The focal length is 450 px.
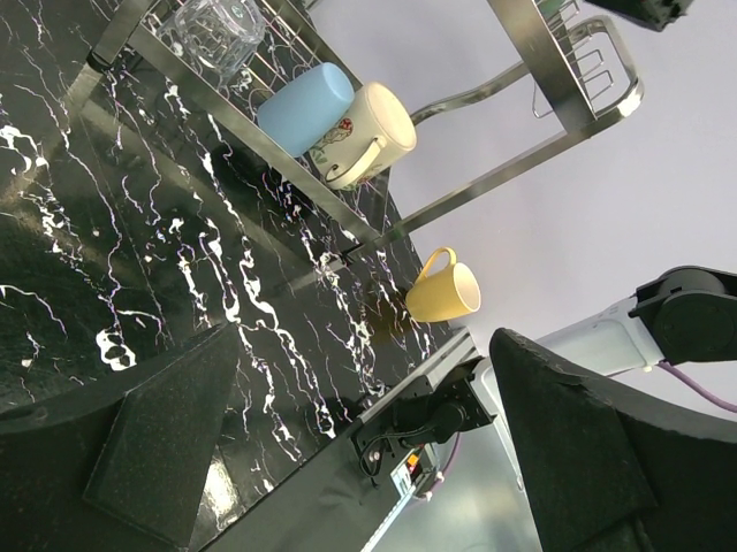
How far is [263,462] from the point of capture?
0.448 metres

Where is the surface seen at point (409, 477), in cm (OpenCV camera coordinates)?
(5.3, 26.8, 60.5)

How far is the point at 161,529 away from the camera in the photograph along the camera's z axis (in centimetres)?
9.6

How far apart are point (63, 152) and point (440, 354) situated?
60.0cm

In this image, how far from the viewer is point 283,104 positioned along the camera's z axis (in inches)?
20.45

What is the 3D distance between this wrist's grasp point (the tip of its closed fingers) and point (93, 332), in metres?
0.319

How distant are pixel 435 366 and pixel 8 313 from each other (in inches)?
22.92

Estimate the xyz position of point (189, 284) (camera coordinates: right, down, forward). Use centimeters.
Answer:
(-18.4, 0.4, 45.5)

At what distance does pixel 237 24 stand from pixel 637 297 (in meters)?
0.474

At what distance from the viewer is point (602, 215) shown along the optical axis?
720 mm

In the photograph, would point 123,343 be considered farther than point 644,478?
Yes

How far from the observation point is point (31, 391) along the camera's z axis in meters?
0.325

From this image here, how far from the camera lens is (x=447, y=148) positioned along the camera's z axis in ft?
2.679

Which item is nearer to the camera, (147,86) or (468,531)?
(147,86)

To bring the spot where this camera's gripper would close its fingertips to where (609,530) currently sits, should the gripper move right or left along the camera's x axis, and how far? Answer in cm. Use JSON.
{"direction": "right", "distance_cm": 4.4}

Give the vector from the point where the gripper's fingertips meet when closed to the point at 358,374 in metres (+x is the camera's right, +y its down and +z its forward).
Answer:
(-0.013, 0.107, 0.453)

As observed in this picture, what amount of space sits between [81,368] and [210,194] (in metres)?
0.237

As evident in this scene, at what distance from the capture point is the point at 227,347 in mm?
137

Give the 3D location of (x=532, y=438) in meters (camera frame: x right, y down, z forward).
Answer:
(0.041, 0.040, 0.114)

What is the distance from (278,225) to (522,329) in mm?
501

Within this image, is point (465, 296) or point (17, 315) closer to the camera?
point (17, 315)

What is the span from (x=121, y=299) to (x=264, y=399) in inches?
6.82

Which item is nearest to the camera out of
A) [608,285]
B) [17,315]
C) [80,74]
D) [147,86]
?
[17,315]

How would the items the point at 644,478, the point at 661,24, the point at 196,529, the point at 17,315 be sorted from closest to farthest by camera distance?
the point at 644,478
the point at 17,315
the point at 196,529
the point at 661,24

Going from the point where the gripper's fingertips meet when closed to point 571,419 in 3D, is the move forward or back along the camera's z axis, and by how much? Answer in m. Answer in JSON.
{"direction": "back", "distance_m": 0.056}

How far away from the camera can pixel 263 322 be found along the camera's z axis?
1.670 feet

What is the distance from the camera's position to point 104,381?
0.094 m
